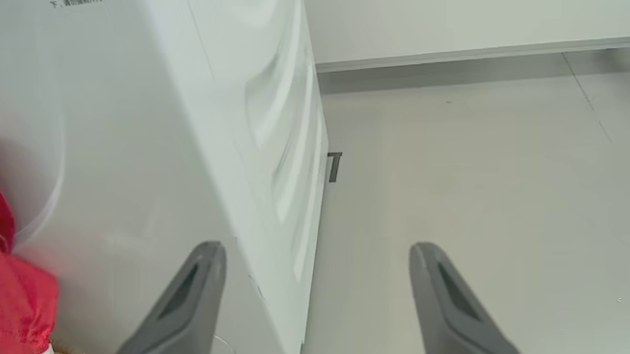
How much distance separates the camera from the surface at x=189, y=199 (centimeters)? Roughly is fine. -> roughly 33 cm
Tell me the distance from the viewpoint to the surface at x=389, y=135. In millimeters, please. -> roughly 900 mm
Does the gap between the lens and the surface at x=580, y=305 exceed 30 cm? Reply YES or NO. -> YES
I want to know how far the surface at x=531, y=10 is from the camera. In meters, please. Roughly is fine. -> roughly 0.88 m
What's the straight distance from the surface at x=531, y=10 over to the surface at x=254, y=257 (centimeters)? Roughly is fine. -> roughly 74 cm
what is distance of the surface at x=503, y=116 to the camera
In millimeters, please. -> roughly 887 mm
